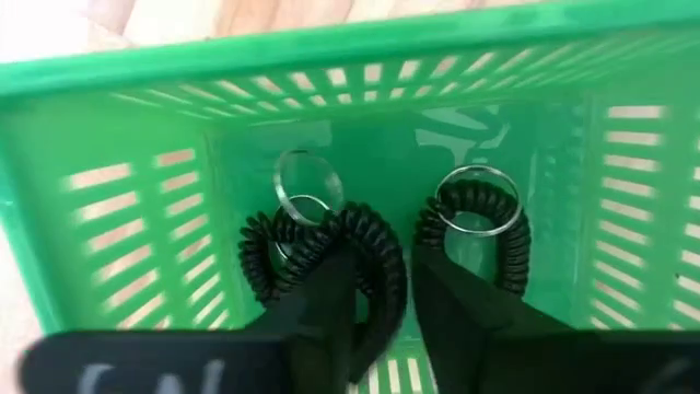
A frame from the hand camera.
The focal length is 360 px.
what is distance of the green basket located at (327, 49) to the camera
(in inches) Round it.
Its depth is about 2 inches.
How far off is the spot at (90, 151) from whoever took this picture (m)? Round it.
The spot at (90, 151) sits about 0.07 meters away.
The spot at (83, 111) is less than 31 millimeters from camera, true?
no
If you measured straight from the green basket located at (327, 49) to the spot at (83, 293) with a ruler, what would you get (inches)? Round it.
Somewhere around 3 inches.
